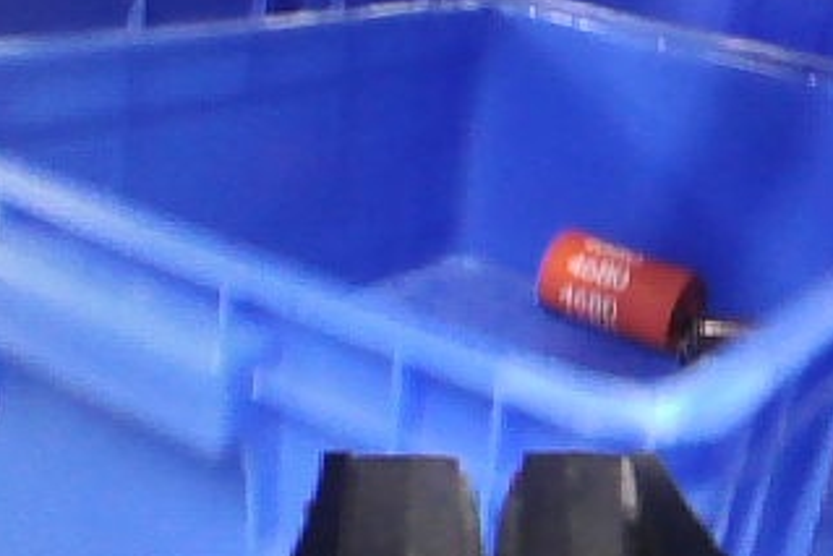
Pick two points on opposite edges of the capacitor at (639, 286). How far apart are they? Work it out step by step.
Real span ≈ 4.7 cm
Endpoints: (621, 338), (650, 257)
Span in the image = √((650 - 621)² + (338 - 257)²) = 86 px
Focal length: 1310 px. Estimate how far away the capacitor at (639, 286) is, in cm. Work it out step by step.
Distance from the camera = focal length · real span / span in the image = 1310 · 4.7 / 86 = 71.6 cm
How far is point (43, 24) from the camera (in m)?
0.657
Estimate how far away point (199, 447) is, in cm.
31.1
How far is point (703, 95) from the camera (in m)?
0.674
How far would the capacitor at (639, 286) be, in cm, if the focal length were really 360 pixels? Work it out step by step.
Distance from the camera = focal length · real span / span in the image = 360 · 4.7 / 86 = 19.7 cm
